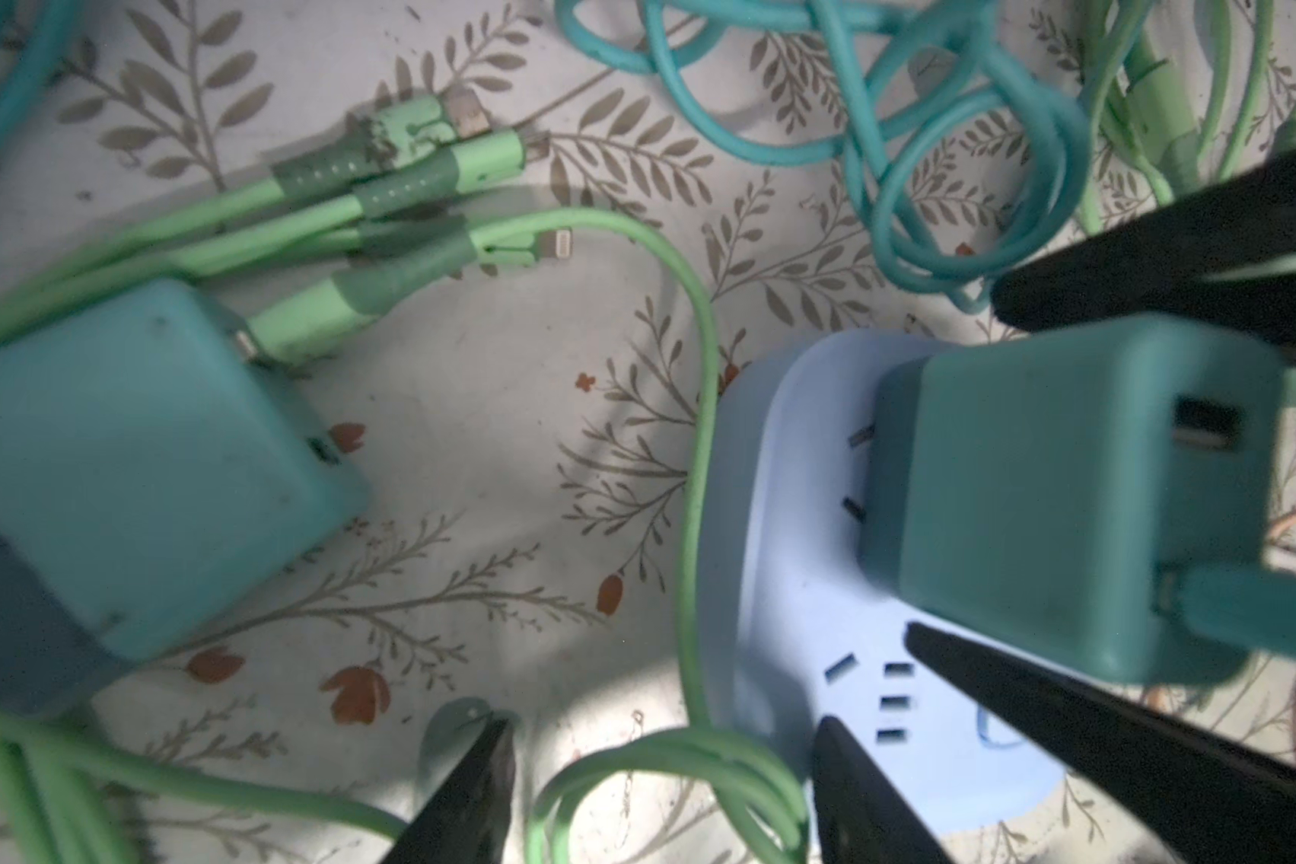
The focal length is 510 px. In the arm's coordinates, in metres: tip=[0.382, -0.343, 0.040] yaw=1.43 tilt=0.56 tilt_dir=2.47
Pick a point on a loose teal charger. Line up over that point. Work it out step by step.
Loose teal charger: at (113, 474)
Going straight down, the gripper lands at: (655, 754)
Offset right in the image ≈ -0.077 m
Offset up in the image ≈ 0.049 m
Image right, in the arm's axes = (cos(yaw), sin(yaw)) = (cos(1.43), sin(1.43)) = (0.140, 0.990)
Image up, in the arm's axes = (-sin(yaw), cos(yaw)) = (-0.990, 0.140)
Move = offset right × image right + offset up × image up = -0.077 × (0.140, 0.990) + 0.049 × (-0.990, 0.140) = (-0.059, -0.069) m
Goal = tip + move = (0.382, -0.343) + (-0.059, -0.069) = (0.323, -0.412) m
Length of the move = √((-0.059)² + (-0.069)²) = 0.091 m
Lined up before the move (within 0.02 m)? 0.091 ≥ 0.02, so no
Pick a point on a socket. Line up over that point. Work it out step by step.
Socket: at (800, 616)
Going straight down, the gripper lands at: (655, 754)
Offset right in the image ≈ 0.027 m
Offset up in the image ≈ 0.022 m
Image right, in the arm's axes = (cos(yaw), sin(yaw)) = (cos(1.43), sin(1.43)) = (0.140, 0.990)
Image up, in the arm's axes = (-sin(yaw), cos(yaw)) = (-0.990, 0.140)
Move = offset right × image right + offset up × image up = 0.027 × (0.140, 0.990) + 0.022 × (-0.990, 0.140) = (-0.018, 0.030) m
Goal = tip + move = (0.382, -0.343) + (-0.018, 0.030) = (0.364, -0.313) m
Length of the move = √((-0.018)² + 0.030²) = 0.035 m
Lined up before the move (within 0.02 m)? 0.035 ≥ 0.02, so no
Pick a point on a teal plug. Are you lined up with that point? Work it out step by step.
Teal plug: at (1051, 491)
Going straight down, the gripper lands at: (655, 754)
Offset right in the image ≈ 0.037 m
Offset up in the image ≈ 0.047 m
Image right, in the arm's axes = (cos(yaw), sin(yaw)) = (cos(1.43), sin(1.43)) = (0.140, 0.990)
Image up, in the arm's axes = (-sin(yaw), cos(yaw)) = (-0.990, 0.140)
Move = offset right × image right + offset up × image up = 0.037 × (0.140, 0.990) + 0.047 × (-0.990, 0.140) = (-0.041, 0.043) m
Goal = tip + move = (0.382, -0.343) + (-0.041, 0.043) = (0.341, -0.300) m
Length of the move = √((-0.041)² + 0.043²) = 0.059 m
Lined up (within 0.02 m)? 0.059 ≥ 0.02, so no
